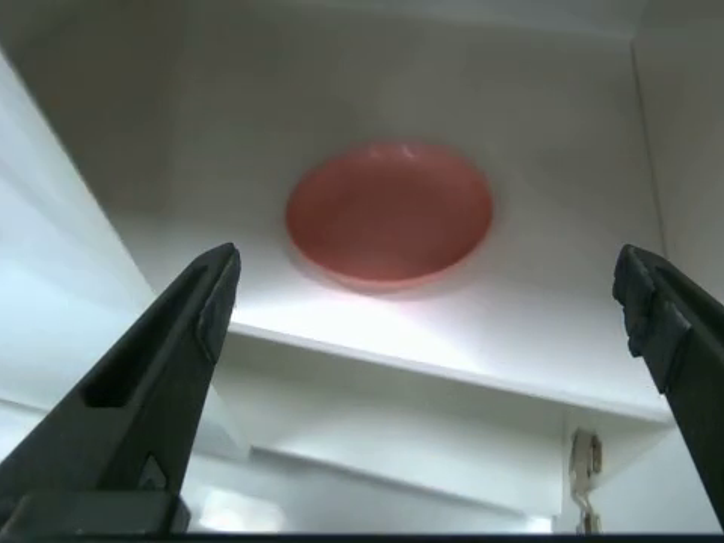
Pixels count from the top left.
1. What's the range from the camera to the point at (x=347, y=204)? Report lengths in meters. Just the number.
0.384
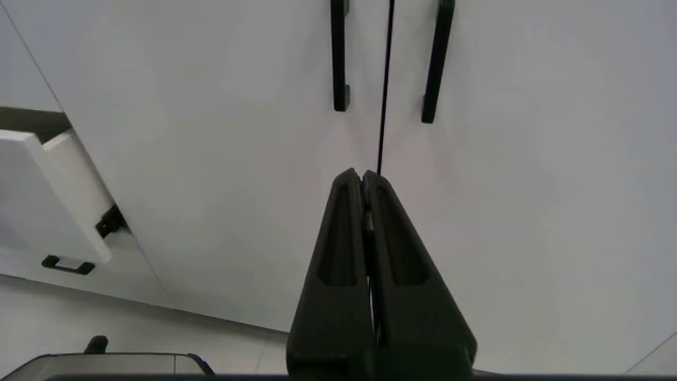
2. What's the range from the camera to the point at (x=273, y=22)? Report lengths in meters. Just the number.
0.287
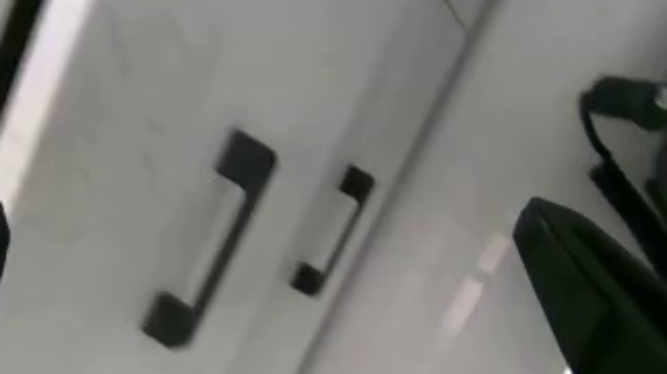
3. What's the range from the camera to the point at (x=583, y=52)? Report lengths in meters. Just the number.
0.669
